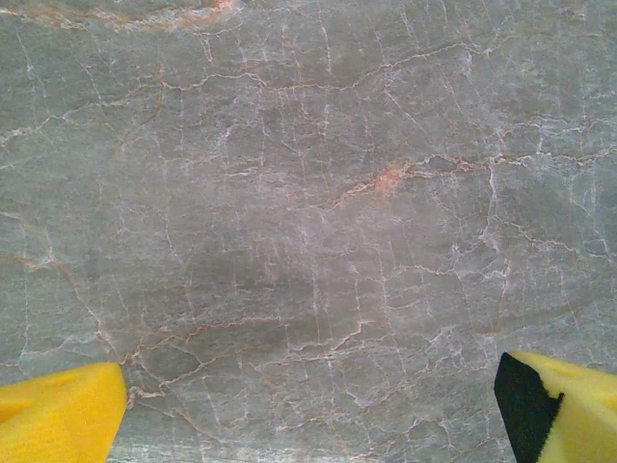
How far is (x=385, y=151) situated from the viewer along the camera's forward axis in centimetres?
18.9

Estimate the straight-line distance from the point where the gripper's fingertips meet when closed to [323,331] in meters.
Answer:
0.088

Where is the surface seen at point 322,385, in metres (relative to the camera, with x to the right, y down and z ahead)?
(0.009, 0.073, 0.180)

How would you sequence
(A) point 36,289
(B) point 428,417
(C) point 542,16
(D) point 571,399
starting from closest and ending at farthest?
(D) point 571,399, (A) point 36,289, (B) point 428,417, (C) point 542,16

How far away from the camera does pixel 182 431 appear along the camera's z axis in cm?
16.5

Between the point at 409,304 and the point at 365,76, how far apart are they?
0.380 ft

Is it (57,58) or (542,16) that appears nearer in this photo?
(57,58)

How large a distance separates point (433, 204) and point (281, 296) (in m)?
0.091

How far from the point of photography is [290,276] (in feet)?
0.582

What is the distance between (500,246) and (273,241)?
12.4 cm

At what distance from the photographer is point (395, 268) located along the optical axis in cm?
19.0

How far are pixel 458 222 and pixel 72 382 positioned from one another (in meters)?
0.180

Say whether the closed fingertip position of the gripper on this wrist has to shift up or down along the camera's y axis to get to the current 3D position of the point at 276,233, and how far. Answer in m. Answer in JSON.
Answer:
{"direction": "up", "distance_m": 0.034}

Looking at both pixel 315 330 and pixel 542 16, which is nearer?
pixel 315 330

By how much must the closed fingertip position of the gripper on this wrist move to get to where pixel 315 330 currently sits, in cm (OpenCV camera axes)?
(0.4, 1.2, 8.6)

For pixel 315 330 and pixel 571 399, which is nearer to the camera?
pixel 571 399

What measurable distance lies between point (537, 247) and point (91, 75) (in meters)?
0.238

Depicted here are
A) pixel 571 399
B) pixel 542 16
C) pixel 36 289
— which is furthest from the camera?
pixel 542 16

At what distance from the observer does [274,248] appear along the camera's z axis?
176 millimetres

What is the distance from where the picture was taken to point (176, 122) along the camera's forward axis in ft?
0.547

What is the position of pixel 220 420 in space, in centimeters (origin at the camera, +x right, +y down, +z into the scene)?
(-3.7, 8.4, 16.9)

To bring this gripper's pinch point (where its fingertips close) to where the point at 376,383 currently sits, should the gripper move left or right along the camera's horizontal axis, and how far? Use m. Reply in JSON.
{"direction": "right", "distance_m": 0.035}

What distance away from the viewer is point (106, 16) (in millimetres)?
160

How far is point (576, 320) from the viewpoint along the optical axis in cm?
21.6

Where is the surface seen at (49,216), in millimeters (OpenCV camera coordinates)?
(-104, -7, 154)

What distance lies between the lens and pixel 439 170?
196 mm

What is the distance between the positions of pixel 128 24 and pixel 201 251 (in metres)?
0.103
